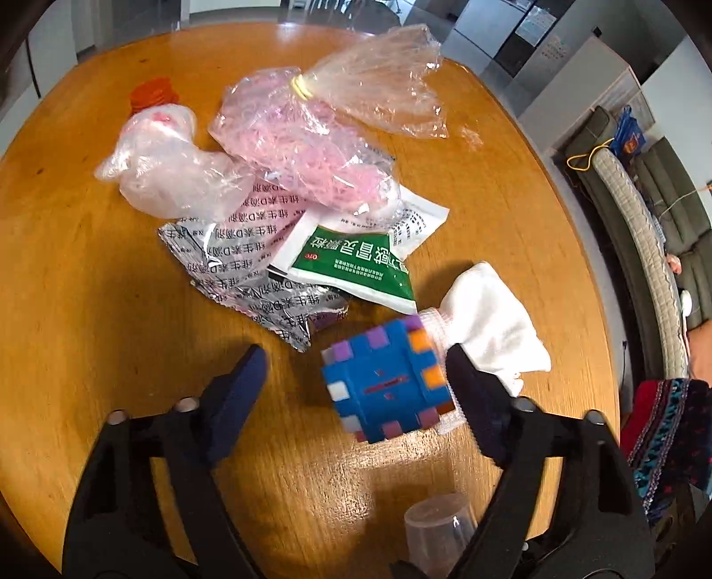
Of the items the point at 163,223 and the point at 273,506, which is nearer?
the point at 273,506

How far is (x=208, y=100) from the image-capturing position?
160mm

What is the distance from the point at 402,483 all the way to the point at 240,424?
88 mm

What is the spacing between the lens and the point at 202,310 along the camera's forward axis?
0.376 feet

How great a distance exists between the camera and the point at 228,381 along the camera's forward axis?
8.2cm

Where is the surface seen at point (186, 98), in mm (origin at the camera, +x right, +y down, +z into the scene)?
(-143, -159, 155)

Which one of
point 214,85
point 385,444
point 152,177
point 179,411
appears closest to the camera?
point 179,411

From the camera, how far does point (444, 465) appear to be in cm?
12.1

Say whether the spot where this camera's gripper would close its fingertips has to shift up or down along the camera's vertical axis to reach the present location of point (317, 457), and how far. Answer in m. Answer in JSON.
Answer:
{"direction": "down", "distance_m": 0.042}

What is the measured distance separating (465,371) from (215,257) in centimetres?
11.5

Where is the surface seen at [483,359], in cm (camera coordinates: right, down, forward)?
(6.9, 3.9, 13.7)

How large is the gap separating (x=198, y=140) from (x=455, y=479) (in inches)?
10.37

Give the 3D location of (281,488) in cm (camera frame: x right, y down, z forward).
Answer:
(-3.4, 9.1, 9.7)

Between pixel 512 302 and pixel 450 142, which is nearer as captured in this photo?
pixel 512 302

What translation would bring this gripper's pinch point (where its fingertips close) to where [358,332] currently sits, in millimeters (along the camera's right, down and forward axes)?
(1, -13, 3)

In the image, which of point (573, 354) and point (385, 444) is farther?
point (573, 354)

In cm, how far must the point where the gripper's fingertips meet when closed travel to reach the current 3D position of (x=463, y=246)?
10.8

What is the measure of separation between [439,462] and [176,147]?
0.676 feet

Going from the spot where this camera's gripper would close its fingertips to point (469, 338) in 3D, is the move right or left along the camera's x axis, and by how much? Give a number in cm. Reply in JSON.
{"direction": "right", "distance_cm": 6.2}

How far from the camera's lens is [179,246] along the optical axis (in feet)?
0.36

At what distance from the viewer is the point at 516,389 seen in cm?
13.9

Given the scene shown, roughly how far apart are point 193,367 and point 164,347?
0.058 feet

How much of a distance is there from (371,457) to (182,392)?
0.09 m

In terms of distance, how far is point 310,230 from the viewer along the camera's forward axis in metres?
0.12

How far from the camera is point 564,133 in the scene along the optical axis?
1083 mm

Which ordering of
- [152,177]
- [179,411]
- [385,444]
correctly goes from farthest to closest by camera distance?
[385,444], [152,177], [179,411]

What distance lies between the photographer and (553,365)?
0.556 ft
